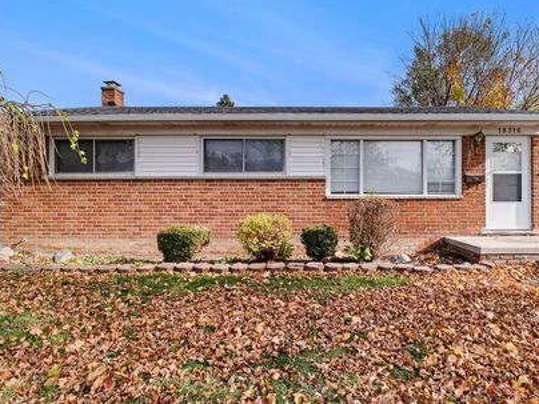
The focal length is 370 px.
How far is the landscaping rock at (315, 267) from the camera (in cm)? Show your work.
Edge pixels: (304, 266), (324, 267)
Actual span ≈ 30.9 cm
Span in the image = √((324 − 304)² + (267 − 266)²) = 20 px
Distance from the camera = focal length × actual span / span in the image = 370 × 30.9 / 20 = 571.6 cm
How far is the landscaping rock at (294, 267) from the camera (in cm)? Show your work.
Edge pixels: (285, 266), (304, 266)
Actual span ≈ 29.3 cm
Span in the image = 304 − 285 = 19 px
Distance from the camera = focal length × actual span / span in the image = 370 × 29.3 / 19 = 570.6 cm
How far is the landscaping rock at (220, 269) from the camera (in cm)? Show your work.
Edge pixels: (210, 268), (229, 268)
Actual span ≈ 29.4 cm
Span in the image = 229 − 210 = 19 px
Distance from the camera = focal length × actual span / span in the image = 370 × 29.4 / 19 = 572.5 cm
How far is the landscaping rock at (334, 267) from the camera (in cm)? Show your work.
Edge pixels: (324, 267), (342, 267)
Actual span ≈ 28.2 cm
Span in the image = 342 − 324 = 18 px
Distance from the camera = focal length × actual span / span in the image = 370 × 28.2 / 18 = 579.7 cm
